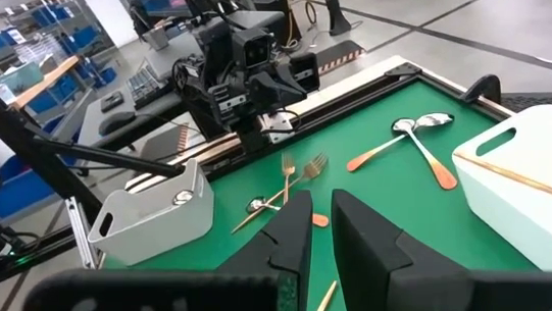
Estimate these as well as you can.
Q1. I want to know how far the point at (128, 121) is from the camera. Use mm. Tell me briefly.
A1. The point at (128, 121) is at a depth of 1039 mm.

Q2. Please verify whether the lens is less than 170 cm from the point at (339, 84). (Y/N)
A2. Y

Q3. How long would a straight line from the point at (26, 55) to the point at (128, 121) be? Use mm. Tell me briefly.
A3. The point at (128, 121) lies at a distance from the point at (26, 55) of about 2316 mm.

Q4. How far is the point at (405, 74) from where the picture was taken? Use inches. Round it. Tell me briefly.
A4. The distance between the lens and the point at (405, 74) is 28 in.

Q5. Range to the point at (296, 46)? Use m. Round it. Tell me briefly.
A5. The point at (296, 46) is at a depth of 4.08 m.

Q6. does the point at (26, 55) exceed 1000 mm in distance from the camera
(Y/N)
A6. Y

